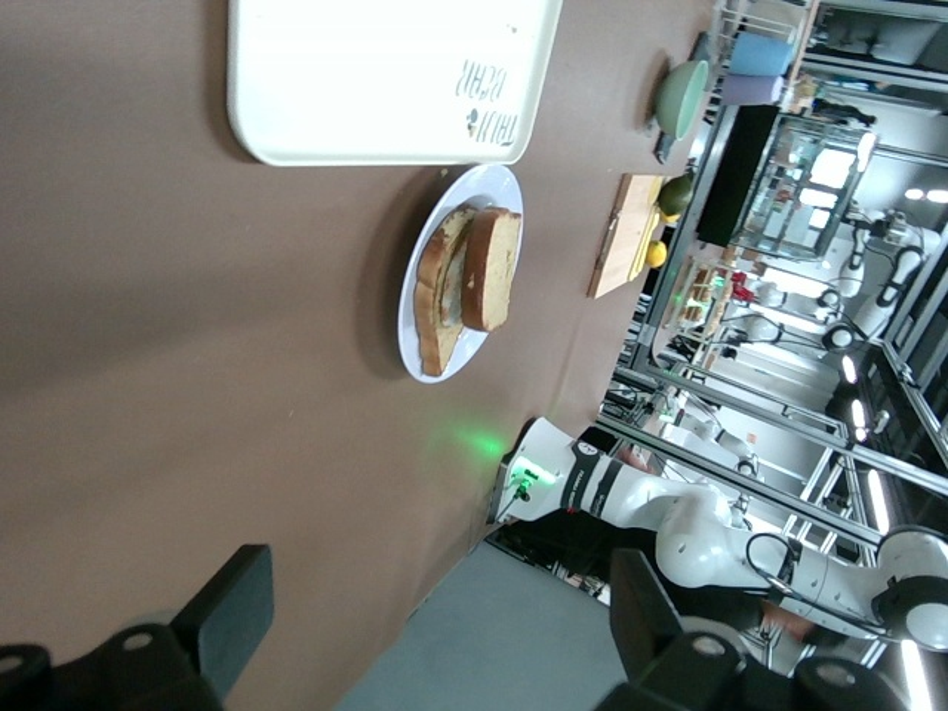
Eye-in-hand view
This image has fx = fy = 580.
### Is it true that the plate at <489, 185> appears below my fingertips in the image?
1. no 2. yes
1

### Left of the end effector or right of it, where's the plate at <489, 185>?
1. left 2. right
2

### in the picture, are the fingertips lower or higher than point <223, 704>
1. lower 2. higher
2

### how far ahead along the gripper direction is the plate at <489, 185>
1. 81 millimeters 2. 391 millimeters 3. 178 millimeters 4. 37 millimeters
2

